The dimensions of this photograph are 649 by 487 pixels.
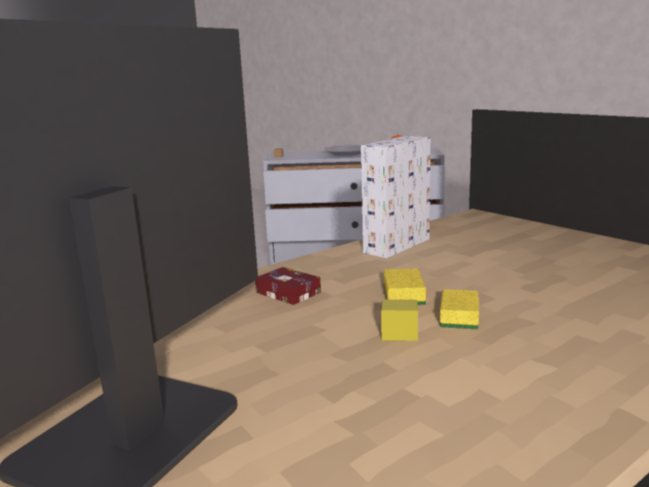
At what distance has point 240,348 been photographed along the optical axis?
86.1 centimetres

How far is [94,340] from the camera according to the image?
601 mm

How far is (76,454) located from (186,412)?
0.122 metres

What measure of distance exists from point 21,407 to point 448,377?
48.6cm

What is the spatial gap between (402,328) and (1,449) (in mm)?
519

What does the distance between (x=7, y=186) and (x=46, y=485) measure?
29.3 cm

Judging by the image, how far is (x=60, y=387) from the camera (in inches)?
22.49

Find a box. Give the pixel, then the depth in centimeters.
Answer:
(396, 195), 120.5 centimeters

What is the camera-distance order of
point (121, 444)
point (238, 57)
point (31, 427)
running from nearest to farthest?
point (121, 444) → point (31, 427) → point (238, 57)

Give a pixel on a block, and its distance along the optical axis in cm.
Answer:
(399,320), 85.4 cm

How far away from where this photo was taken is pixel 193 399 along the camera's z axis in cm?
71.7

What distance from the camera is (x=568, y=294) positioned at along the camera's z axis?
100.2cm

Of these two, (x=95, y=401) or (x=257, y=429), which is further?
(x=95, y=401)

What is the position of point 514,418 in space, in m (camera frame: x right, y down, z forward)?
(0.214, 0.197, 0.670)

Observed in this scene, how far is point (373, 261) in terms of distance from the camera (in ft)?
3.948

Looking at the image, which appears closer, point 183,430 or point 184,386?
point 183,430

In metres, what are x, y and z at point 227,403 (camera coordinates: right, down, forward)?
(-0.115, 0.190, 0.705)

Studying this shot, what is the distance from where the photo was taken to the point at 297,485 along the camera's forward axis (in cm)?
57.9

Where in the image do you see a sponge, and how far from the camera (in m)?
(404, 284), 0.992 m

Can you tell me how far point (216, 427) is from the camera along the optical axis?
0.671 meters
